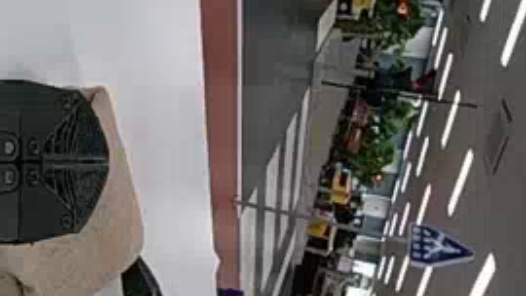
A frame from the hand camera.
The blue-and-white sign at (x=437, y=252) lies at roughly 326.5 cm from the camera.
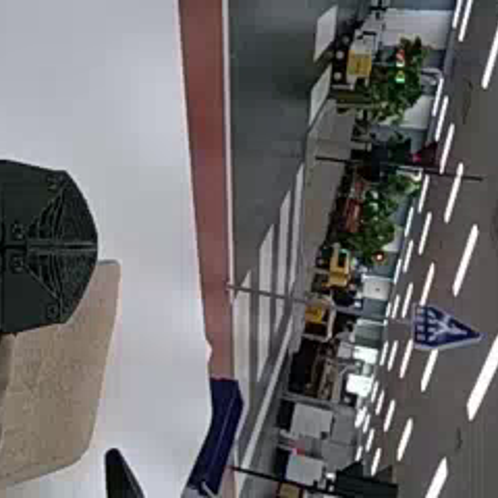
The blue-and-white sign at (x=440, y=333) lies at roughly 329.5 cm from the camera.
